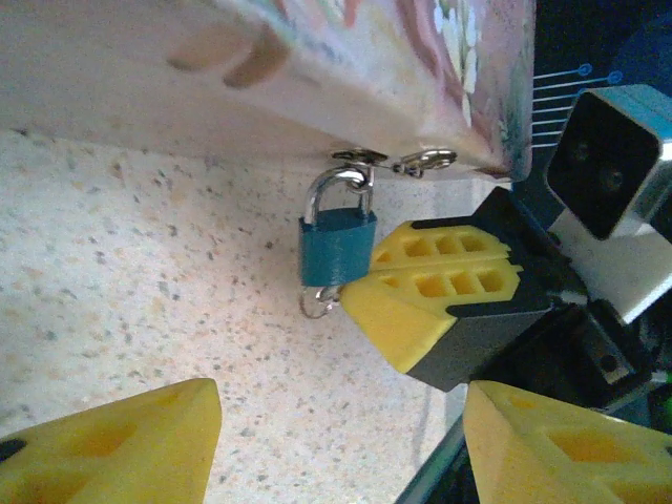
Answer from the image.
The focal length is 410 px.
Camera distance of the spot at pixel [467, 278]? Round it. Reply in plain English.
The distance from the camera to the spot at pixel [467, 278] is 15 centimetres.
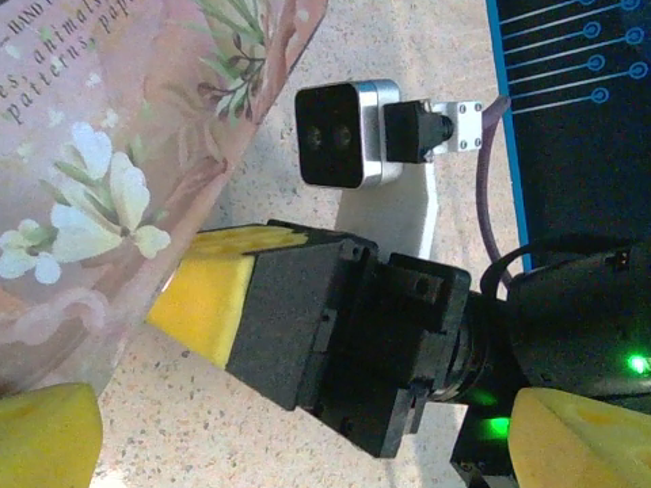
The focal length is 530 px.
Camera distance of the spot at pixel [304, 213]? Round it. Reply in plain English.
The distance from the camera to the spot at pixel [304, 213] is 30 centimetres.
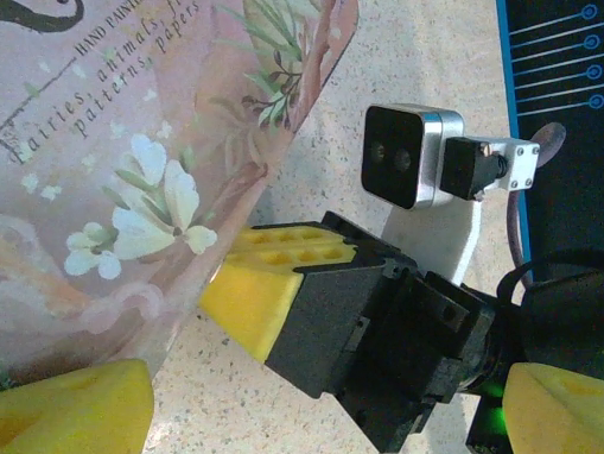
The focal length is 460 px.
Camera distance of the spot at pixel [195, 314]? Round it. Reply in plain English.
The distance from the camera to the spot at pixel [195, 314] is 22 centimetres.
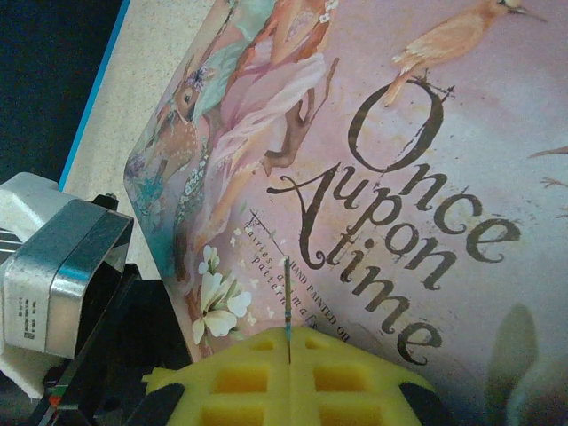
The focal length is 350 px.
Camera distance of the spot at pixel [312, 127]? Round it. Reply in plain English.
The distance from the camera to the spot at pixel [312, 127] is 12 centimetres.
